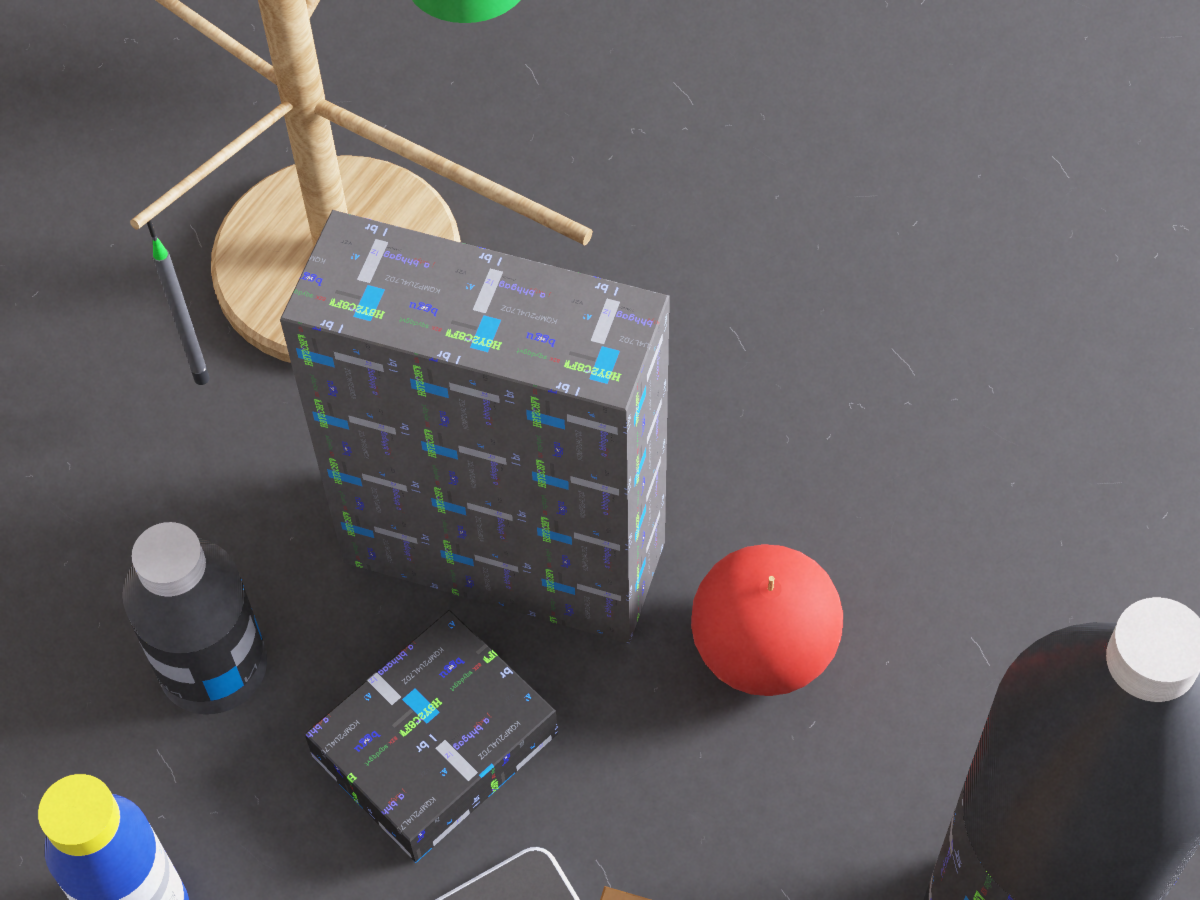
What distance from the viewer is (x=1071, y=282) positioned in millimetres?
1135

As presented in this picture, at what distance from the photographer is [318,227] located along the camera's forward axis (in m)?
1.102

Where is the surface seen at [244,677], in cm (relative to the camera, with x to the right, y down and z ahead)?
(-16.7, 10.7, 100.4)

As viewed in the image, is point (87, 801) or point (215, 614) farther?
point (215, 614)

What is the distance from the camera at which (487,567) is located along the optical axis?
3.311 feet

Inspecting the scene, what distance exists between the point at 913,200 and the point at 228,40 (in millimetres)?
382

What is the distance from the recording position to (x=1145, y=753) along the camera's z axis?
71.1 cm

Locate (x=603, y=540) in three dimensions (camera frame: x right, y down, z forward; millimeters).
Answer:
(2, 40, 947)

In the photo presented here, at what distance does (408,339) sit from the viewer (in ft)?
2.834

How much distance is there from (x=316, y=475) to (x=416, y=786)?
192 mm

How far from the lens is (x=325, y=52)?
1.225 m

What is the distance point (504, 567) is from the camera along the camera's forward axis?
1.003 metres

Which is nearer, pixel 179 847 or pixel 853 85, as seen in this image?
pixel 179 847

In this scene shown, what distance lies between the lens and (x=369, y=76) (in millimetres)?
1216

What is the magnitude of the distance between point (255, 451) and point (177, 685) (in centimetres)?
14.8

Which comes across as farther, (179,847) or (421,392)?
(179,847)

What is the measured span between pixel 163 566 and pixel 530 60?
0.427m
